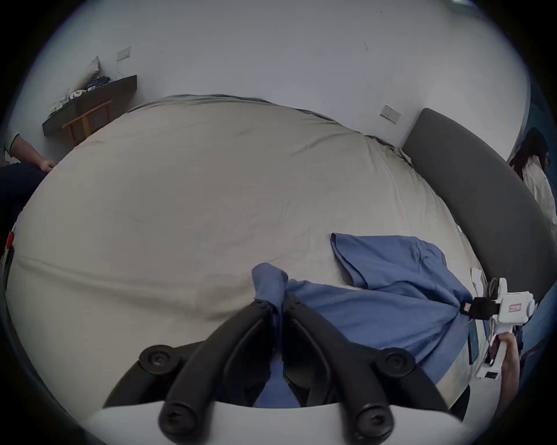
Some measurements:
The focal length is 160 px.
The spot at pixel (x=366, y=254) lies at roughly 24 cm from the camera.
The spot at pixel (x=251, y=232) has a depth from the camera of 24 cm.
Comparing how far the spot at pixel (x=211, y=241) and the spot at pixel (x=252, y=184) are from the camera, the nearer is the spot at pixel (x=211, y=241).
The spot at pixel (x=282, y=189) is at a depth of 32 cm.
The spot at pixel (x=239, y=88) sits 84 cm from the camera.
The vector from the spot at pixel (x=236, y=278) to the spot at pixel (x=366, y=254) has a length of 20 cm.
Relative to the camera, the spot at pixel (x=236, y=278) sits at a depth of 19 cm.
